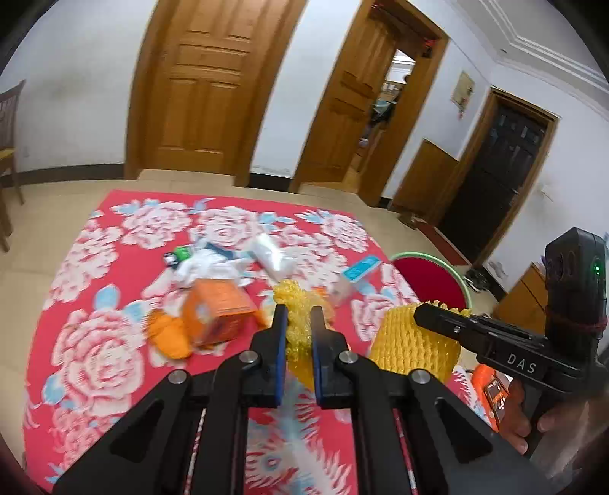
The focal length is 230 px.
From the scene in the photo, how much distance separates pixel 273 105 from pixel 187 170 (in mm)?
846

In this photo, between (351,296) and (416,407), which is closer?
(416,407)

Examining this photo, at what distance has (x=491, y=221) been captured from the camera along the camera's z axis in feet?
6.313

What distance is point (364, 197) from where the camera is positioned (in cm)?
234.3

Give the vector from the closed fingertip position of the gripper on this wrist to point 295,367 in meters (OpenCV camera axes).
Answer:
(-0.003, 0.027, -0.015)

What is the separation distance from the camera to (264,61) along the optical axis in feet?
4.032

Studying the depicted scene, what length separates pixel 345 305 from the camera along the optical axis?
0.306m

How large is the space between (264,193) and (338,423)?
171.4 centimetres

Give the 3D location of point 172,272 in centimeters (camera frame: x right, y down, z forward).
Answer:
(-15.7, 2.4, 25.4)

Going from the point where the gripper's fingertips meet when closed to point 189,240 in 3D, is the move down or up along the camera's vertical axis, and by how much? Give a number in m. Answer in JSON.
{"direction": "up", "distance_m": 0.052}

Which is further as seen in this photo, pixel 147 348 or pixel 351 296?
pixel 351 296

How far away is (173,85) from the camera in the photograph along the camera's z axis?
3.804 ft

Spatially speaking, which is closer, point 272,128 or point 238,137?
point 272,128

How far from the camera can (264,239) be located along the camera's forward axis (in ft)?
1.026

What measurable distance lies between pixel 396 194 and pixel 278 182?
4.139ft

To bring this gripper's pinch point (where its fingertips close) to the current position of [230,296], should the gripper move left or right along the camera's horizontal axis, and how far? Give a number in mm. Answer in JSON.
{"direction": "left", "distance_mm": 63}

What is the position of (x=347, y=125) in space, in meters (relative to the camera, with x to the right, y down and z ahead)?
(0.441, -1.239, 2.010)

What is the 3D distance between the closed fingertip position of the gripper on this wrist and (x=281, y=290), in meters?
0.018

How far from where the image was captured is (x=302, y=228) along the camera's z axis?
43.0 cm

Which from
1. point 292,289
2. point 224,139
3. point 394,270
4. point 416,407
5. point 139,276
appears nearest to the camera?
point 416,407

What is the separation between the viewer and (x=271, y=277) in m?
0.305

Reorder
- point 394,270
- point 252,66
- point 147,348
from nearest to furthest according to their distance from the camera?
point 147,348
point 394,270
point 252,66

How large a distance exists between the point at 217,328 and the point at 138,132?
1718 mm

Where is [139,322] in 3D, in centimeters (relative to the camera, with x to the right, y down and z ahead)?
(-16.5, 7.1, 18.8)

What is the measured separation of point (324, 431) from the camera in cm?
16.5

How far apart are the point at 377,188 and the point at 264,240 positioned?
7.032 feet

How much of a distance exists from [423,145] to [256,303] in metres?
2.341
